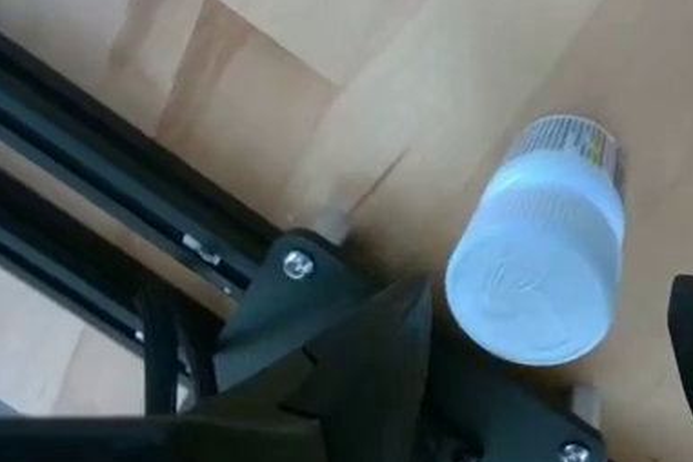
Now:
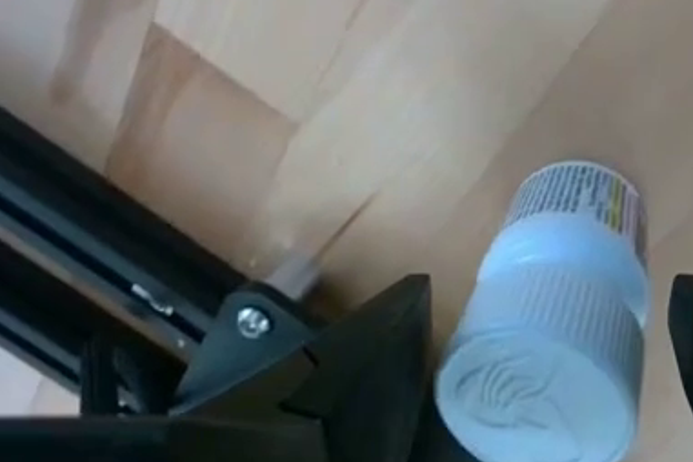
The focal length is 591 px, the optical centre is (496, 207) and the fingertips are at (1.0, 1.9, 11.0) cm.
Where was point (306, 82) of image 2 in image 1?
[346, 51]
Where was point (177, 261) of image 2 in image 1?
[223, 213]
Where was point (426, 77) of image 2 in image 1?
[448, 52]
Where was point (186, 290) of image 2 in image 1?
[233, 239]
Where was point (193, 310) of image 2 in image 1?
[240, 257]
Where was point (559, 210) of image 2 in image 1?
[548, 148]
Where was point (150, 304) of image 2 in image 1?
[198, 254]
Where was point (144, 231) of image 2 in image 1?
[192, 187]
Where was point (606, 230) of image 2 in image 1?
[588, 164]
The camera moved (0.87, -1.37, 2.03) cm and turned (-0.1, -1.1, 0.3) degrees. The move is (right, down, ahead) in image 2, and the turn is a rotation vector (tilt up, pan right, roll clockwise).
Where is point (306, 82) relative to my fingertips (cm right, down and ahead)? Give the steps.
Same point in image 1: (346, 51)
Lens distortion: small
Corrected for the turn = (346, 51) rotated by (0.1, 1.1, -0.3) degrees = (357, 51)
Parallax in x = 357 - 306 = 51 px
Pixels from centre = 357 - 496 = -139 px
Depth = (focal length · move right - pixels from centre · move ahead) / parallax = (591 · 0.87 - (-139) · 2.03) / 51 = (514.17 - (-282.17)) / 51 = 796.34 / 51 = 15.6 cm
Right of the camera = (x - centre x) · depth / focal length = (306 - 496) · 15.6 / 591 = -5.0 cm
Down from the camera = (y - centre y) · depth / focal length = (82 - 207) · 15.6 / 591 = -3.3 cm
From the fingertips = (right, down, depth) - fingertips = (-5.0, -3.3, 15.6) - (1.0, 1.9, 11.0) = (-6.0, -5.2, 4.6) cm
Between the fingers? no
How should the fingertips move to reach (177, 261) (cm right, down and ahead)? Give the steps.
Same point in image 1: (223, 213)
Lens distortion: small
Corrected for the turn = (223, 213) rotated by (0.1, 1.1, -0.3) degrees = (237, 213)
Parallax in x = 237 - 177 = 60 px
Pixels from centre = 237 - 496 = -259 px
Depth = (focal length · move right - pixels from centre · move ahead) / parallax = (591 · 0.87 - (-259) · 2.03) / 60 = (514.17 - (-525.77)) / 60 = 1039.94 / 60 = 17.3 cm
Right of the camera = (x - centre x) · depth / focal length = (177 - 496) · 17.3 / 591 = -9.3 cm
Down from the camera = (y - centre y) · depth / focal length = (261 - 207) · 17.3 / 591 = 1.6 cm
From the fingertips = (right, down, depth) - fingertips = (-9.3, 1.6, 17.3) - (1.0, 1.9, 11.0) = (-10.3, -0.3, 6.3) cm
Between the fingers? no
